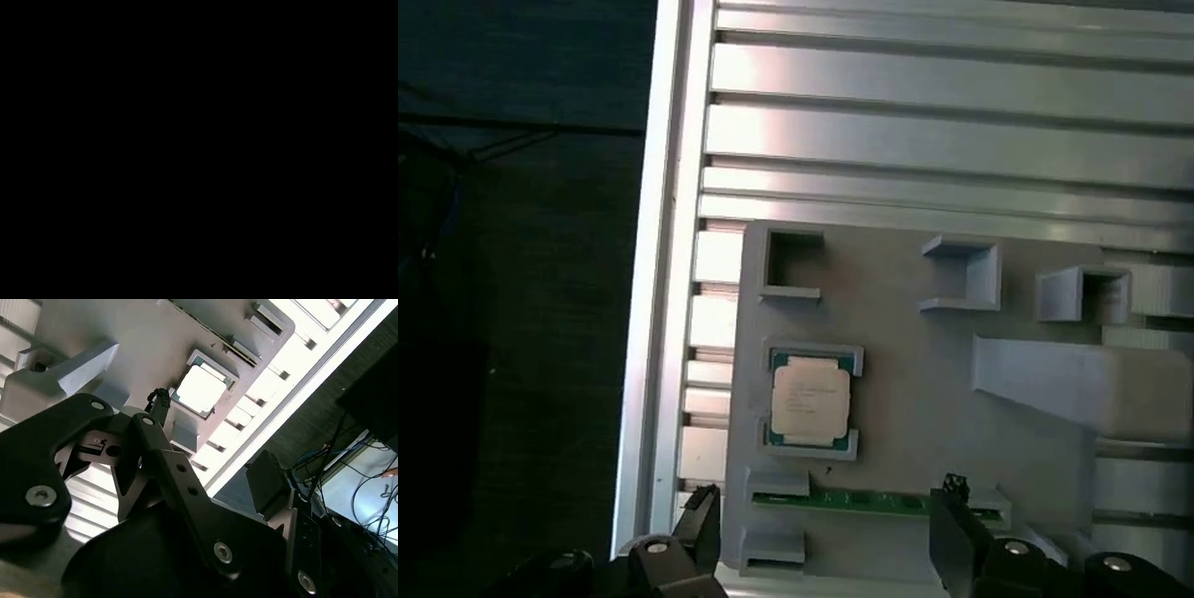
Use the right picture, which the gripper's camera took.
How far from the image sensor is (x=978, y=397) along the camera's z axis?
291 mm

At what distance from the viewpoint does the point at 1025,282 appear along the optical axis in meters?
0.29

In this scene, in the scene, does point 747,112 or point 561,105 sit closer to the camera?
point 747,112

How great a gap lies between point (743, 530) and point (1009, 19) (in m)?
0.35

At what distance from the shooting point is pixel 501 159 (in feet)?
3.81

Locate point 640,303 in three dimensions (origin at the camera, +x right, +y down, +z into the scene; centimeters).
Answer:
(-9.5, -0.1, 30.2)

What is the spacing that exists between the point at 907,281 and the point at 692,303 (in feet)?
0.43

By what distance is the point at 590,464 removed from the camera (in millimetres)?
1125

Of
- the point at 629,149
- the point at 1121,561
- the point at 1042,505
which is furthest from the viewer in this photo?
the point at 629,149

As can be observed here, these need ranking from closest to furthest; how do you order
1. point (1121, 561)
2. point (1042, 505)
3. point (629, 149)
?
point (1121, 561) → point (1042, 505) → point (629, 149)

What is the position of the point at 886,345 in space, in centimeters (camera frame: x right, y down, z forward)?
(5.4, 2.3, 29.3)

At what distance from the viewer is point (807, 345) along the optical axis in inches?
11.05

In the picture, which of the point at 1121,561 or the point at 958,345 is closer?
the point at 1121,561

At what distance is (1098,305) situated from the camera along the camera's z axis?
271 mm

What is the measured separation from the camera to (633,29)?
1.18m

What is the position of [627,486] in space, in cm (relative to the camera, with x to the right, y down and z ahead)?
(-10.1, 10.9, 29.7)

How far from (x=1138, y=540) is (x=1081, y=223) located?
194 mm

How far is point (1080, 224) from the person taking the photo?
0.30 meters

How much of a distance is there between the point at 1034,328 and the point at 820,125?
179 millimetres

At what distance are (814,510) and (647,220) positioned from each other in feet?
0.66

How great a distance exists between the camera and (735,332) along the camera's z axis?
0.29 m

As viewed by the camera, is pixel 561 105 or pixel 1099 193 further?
pixel 561 105

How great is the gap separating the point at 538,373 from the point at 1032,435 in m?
1.12
